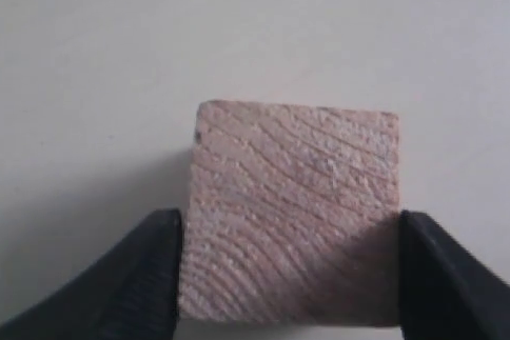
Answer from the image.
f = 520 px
[request] Grasp planning: width of the largest pale wood cube?
A. 29 mm
B. 46 mm
[reply] B.
[request] In this picture, how far from the camera is the largest pale wood cube?
A. 62 mm
B. 216 mm
C. 116 mm
[reply] C.
